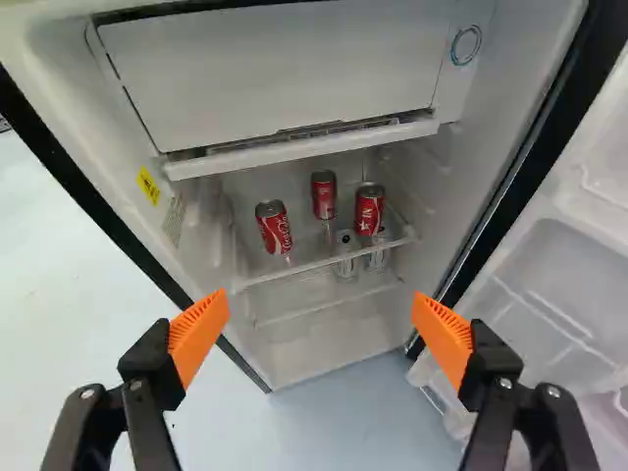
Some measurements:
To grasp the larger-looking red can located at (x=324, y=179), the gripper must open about 5.3 cm.
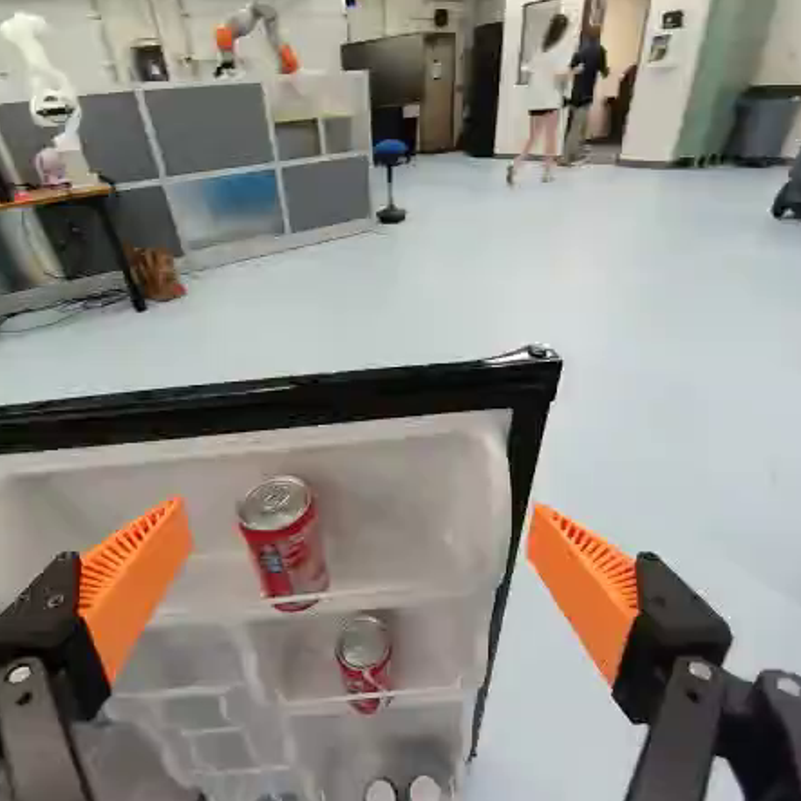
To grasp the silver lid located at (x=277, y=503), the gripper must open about 5.2 cm.
